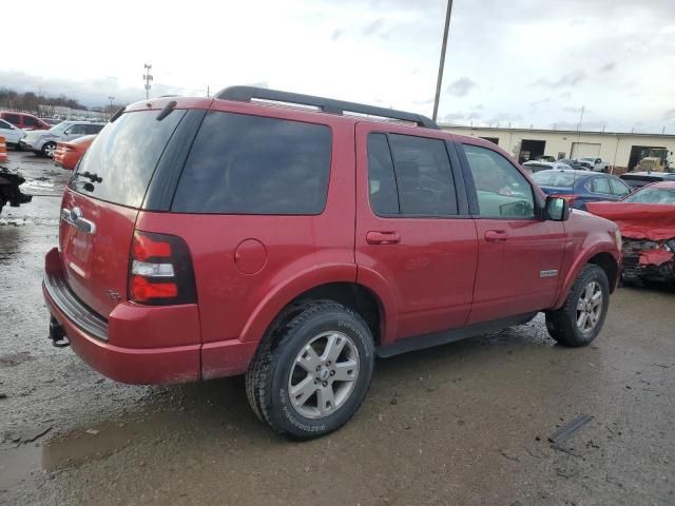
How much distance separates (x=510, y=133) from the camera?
5506 centimetres

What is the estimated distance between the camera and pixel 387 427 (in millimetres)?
3281

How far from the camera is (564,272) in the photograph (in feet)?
14.9

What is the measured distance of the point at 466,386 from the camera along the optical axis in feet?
13.0

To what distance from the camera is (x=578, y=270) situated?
15.3 ft

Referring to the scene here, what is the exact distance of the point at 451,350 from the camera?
4.71 m

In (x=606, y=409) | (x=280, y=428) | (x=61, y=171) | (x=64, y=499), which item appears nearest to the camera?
(x=64, y=499)

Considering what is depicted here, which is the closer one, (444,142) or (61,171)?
(444,142)

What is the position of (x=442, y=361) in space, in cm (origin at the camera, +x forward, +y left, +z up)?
(445, -88, -90)

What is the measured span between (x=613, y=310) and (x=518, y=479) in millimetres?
4399

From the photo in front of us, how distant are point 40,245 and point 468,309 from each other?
6.30m

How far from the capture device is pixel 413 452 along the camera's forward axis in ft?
9.91

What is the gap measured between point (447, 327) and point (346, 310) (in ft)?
3.35

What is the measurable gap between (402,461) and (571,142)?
54517mm

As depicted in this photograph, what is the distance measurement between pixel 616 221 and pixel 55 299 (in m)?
7.20

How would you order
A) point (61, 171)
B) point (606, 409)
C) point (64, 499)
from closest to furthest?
1. point (64, 499)
2. point (606, 409)
3. point (61, 171)

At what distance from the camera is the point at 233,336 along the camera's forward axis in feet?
8.85

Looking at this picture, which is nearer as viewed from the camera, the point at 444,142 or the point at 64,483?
the point at 64,483

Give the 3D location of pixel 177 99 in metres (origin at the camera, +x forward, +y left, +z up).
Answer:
(2.84, 0.85, 0.82)

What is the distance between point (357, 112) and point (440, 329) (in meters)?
1.61

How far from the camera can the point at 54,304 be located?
3.11m

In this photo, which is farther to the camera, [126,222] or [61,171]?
[61,171]

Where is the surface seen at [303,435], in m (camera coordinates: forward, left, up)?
(3.00, 0.19, -1.03)
